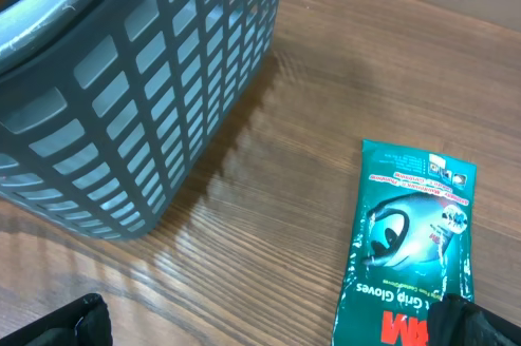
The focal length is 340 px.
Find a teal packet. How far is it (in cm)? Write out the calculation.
Position in the image: (408, 264)
Opposite edges: (347, 259), (472, 279)
Apparent size = sqrt((472 - 347)**2 + (279 - 259)**2) = 127 px
Real size ~ 12.9 cm
Depth = focal length * real size / apparent size = 340 * 12.9 / 127 = 34.5 cm
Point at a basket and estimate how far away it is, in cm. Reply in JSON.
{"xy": [85, 101], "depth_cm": 16.4}
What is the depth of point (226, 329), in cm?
33.1
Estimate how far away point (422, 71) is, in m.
0.503
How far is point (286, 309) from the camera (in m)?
0.343
